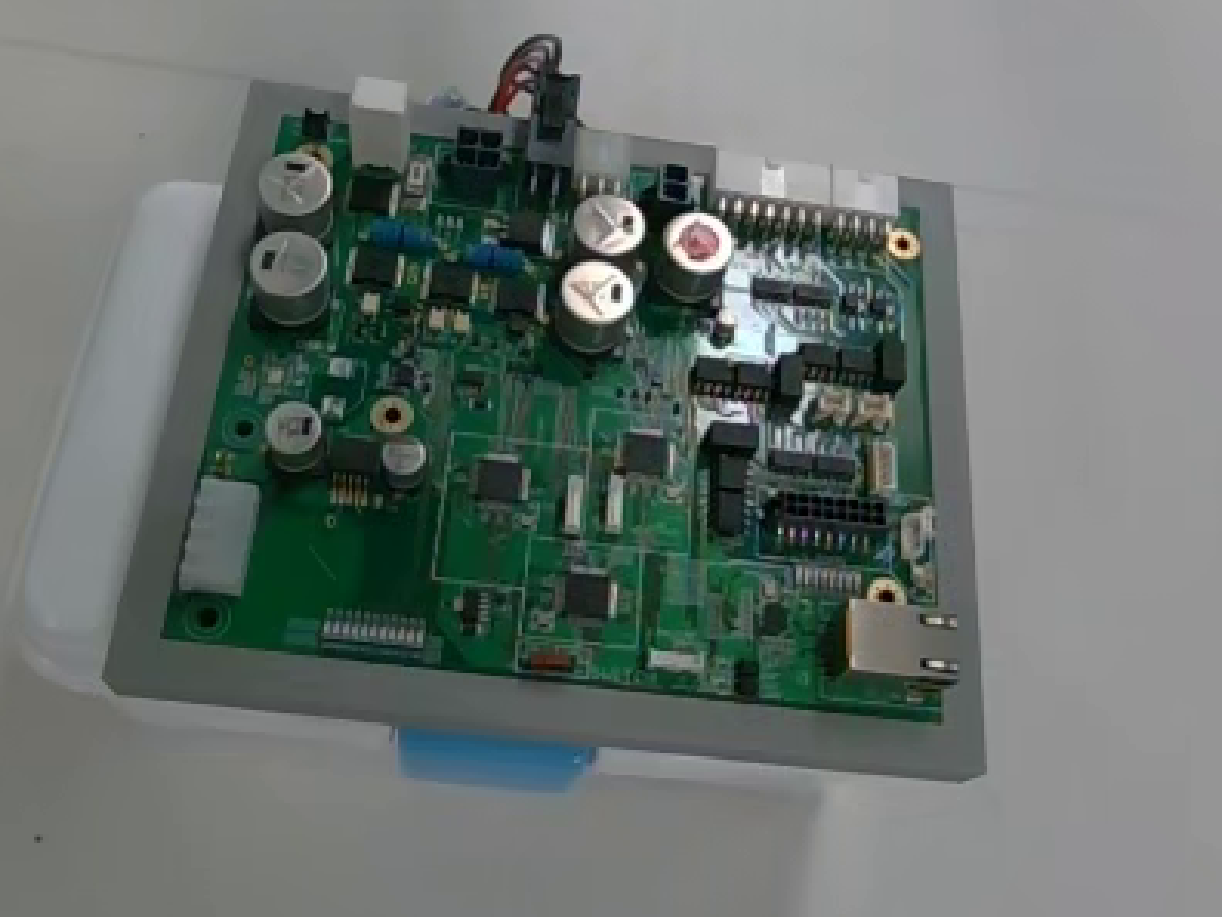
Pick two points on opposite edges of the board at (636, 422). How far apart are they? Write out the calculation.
Actual size ≈ 17.0 cm
Edge pixels: (220, 380), (929, 452)
Size in pixels = √((929 − 220)² + (452 − 380)²) = 713 px
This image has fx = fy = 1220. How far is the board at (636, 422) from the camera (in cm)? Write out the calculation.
Depth = focal length × actual size / size in pixels = 1220 × 17.0 / 713 = 29.1 cm
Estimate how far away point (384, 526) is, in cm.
27.1
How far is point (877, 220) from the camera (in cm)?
31.6
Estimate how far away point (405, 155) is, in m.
0.306
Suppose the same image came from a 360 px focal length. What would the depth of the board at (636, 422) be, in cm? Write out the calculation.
Depth = focal length × actual size / size in pixels = 360 × 17.0 / 713 = 8.6 cm
